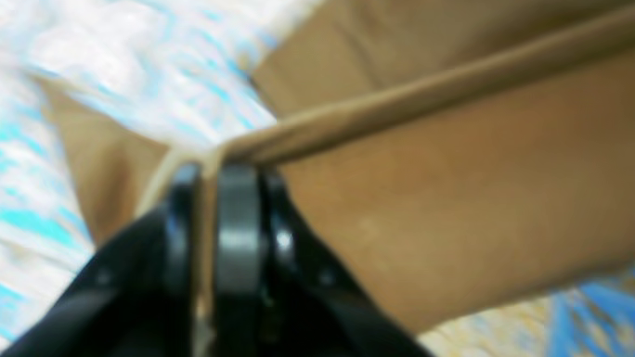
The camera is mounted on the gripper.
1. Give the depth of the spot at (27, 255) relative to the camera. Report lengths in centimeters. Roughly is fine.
27 centimeters
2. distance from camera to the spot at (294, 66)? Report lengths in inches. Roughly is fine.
14 inches
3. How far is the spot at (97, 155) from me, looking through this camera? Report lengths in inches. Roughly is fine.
12 inches
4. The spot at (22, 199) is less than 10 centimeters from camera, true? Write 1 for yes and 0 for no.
0
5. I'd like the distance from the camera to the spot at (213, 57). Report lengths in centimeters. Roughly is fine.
34 centimeters
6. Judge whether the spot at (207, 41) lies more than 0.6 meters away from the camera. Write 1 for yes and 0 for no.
0
